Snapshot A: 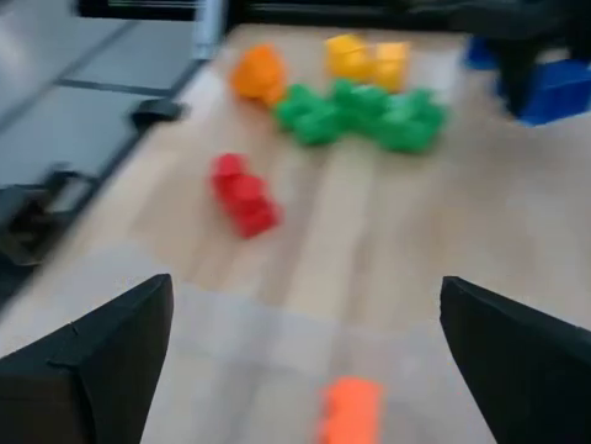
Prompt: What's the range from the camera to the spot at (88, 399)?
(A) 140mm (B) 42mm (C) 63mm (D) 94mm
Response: C

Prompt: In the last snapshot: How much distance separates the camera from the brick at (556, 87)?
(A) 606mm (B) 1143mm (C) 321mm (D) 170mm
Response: C

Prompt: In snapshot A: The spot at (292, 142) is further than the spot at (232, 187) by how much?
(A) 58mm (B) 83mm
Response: B

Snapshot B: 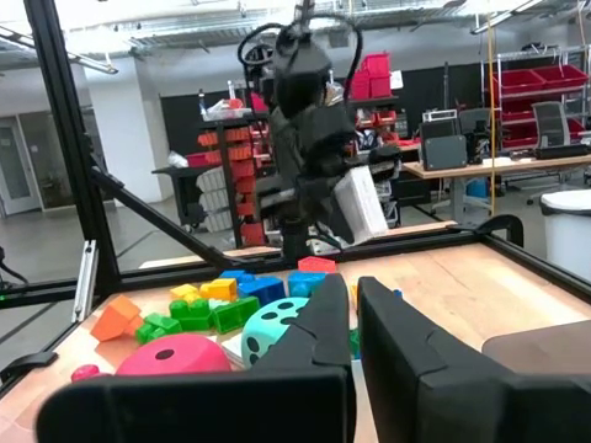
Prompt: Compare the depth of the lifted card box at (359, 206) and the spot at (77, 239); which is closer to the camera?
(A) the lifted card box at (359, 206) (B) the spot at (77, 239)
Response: A

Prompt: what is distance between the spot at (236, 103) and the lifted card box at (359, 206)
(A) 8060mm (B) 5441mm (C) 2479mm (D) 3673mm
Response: C

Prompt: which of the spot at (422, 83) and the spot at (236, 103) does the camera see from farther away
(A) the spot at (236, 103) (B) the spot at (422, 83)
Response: B

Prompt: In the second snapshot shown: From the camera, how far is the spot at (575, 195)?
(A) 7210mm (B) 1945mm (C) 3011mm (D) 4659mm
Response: B

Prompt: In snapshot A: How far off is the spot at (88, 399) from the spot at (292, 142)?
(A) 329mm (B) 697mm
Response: A

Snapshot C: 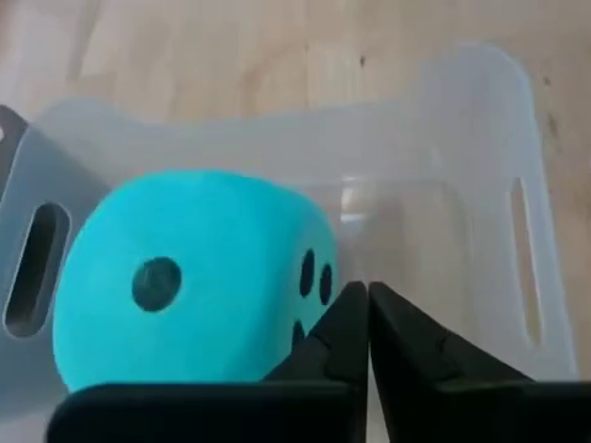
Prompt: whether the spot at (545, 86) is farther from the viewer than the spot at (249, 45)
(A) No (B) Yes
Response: A

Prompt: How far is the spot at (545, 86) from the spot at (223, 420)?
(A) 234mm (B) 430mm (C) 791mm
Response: A

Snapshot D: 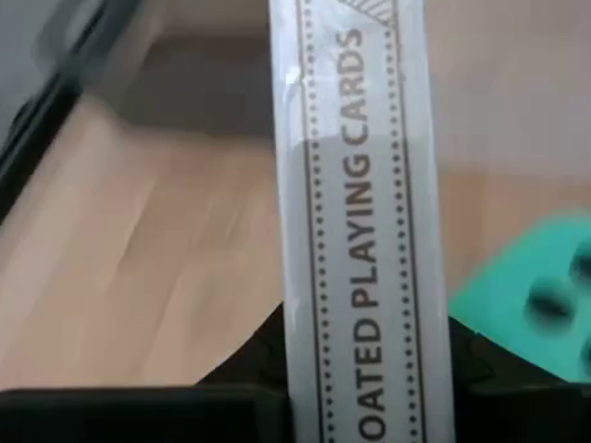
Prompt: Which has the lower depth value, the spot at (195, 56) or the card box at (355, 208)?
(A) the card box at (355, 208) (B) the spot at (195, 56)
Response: A

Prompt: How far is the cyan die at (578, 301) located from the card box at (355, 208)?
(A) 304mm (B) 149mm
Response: B

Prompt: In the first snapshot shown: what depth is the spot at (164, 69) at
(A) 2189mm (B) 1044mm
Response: A

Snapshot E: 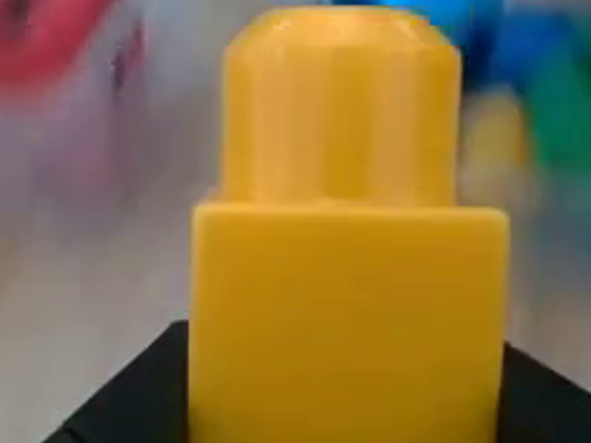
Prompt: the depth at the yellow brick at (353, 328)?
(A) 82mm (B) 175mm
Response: A

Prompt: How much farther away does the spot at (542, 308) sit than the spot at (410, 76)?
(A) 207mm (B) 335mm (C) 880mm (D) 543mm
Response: A

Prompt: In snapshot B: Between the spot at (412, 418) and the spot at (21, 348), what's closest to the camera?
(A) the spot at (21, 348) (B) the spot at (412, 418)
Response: B

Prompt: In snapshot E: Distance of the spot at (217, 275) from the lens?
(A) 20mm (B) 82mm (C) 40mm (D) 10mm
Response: B

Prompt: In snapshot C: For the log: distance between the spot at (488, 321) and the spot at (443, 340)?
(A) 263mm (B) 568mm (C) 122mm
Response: C

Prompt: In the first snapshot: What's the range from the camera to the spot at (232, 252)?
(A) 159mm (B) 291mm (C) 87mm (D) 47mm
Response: B

